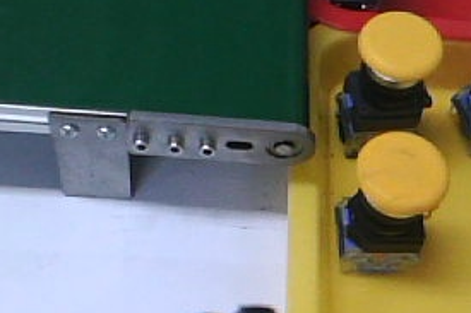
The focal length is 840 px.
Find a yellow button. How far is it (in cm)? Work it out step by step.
Location: (401, 171)
Opposite edges: (357, 175), (447, 175)
Size in the image = 447 − 357 = 90 px
Physical size ≈ 3.6 cm
Distance = focal length × physical size ÷ size in the image = 840 × 3.6 ÷ 90 = 33.6 cm
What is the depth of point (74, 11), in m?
0.382
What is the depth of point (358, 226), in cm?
37.3
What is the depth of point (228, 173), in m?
0.424
